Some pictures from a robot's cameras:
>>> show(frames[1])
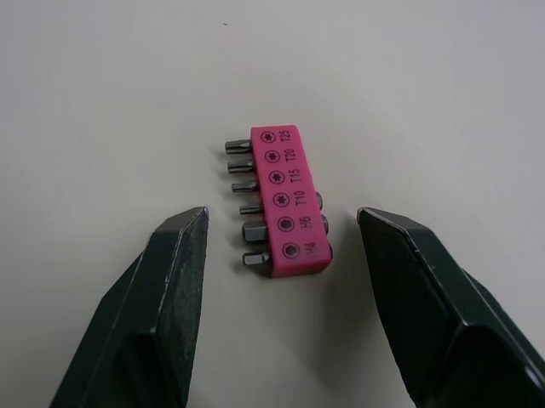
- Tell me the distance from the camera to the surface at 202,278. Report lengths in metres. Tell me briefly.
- Roughly 0.091 m.
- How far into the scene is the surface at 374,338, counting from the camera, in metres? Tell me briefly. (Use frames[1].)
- Maybe 0.086 m.
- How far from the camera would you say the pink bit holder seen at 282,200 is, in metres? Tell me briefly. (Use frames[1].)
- 0.094 m or so.
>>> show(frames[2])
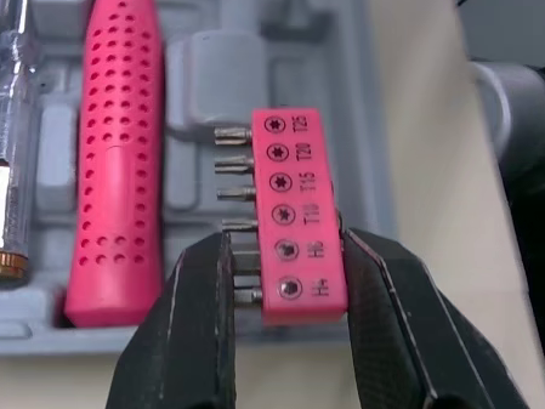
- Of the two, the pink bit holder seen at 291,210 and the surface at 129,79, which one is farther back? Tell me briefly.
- It would be the surface at 129,79.
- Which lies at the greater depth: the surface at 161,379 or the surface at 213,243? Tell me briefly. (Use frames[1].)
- Farther: the surface at 213,243
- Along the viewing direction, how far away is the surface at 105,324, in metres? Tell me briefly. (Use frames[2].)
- Approximately 0.103 m.
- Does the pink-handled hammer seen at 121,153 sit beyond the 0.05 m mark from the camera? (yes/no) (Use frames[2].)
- yes
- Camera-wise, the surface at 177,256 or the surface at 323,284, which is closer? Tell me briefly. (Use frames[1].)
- Going with the surface at 177,256.
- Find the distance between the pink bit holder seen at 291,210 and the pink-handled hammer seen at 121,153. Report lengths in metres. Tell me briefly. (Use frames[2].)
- I'd say 0.047 m.
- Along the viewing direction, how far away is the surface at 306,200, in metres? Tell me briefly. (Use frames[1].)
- About 0.094 m.
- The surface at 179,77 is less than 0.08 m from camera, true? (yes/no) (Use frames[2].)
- no
